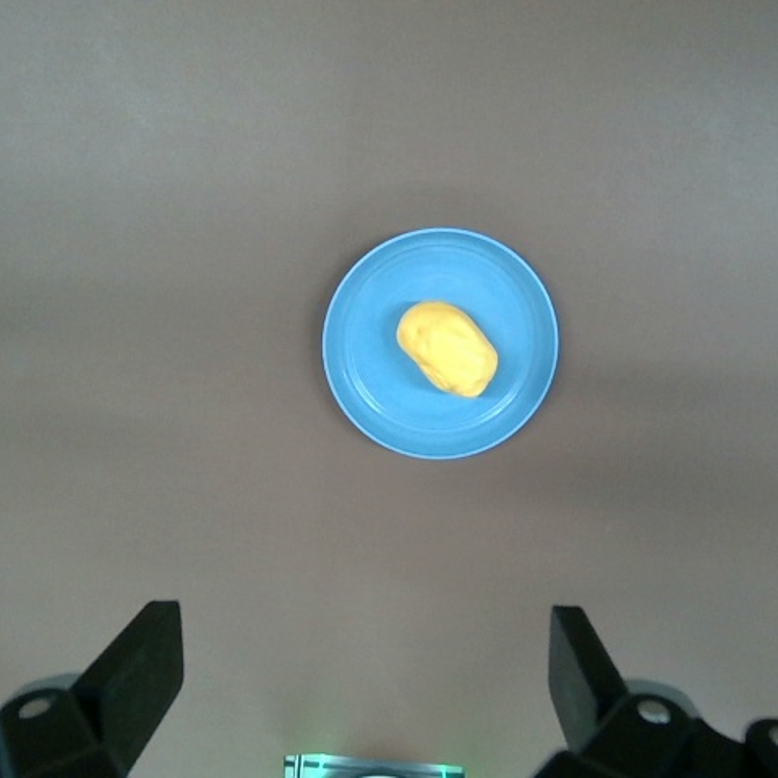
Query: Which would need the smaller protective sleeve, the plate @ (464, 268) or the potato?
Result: the potato
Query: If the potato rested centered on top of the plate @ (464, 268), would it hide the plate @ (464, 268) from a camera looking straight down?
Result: no
